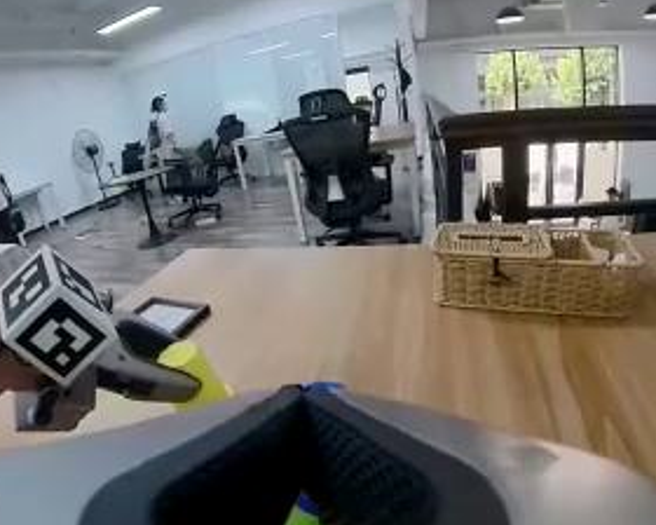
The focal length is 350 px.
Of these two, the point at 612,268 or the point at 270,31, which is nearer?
the point at 612,268

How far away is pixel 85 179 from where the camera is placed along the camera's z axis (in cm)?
509.1

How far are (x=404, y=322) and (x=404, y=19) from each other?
5.095 metres

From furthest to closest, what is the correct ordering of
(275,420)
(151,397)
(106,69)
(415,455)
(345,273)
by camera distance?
1. (106,69)
2. (345,273)
3. (151,397)
4. (275,420)
5. (415,455)

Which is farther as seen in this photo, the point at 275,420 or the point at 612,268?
the point at 612,268

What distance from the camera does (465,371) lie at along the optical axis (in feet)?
1.424

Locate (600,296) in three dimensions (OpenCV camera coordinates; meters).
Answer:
(0.396, 0.058, 0.451)

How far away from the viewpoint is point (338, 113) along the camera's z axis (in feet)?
6.000

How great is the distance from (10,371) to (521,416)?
19.48 inches

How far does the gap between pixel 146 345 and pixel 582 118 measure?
0.915 metres

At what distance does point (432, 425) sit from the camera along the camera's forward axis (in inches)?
3.44

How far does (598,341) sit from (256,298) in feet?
1.849

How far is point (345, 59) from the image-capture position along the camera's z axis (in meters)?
4.674

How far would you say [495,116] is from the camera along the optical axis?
716mm

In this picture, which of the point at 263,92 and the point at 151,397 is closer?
the point at 151,397

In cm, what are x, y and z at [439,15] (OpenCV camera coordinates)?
(201.3, -426.3, 519.4)

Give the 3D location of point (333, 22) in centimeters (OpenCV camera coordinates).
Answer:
(11.8, -343.1, 439.9)

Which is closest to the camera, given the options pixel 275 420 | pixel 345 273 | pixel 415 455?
pixel 415 455

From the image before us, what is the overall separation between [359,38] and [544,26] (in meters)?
3.444

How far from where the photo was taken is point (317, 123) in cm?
188.3

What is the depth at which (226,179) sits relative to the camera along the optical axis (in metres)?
5.226

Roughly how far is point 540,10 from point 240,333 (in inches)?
280.83

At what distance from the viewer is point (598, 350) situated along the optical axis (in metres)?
0.409
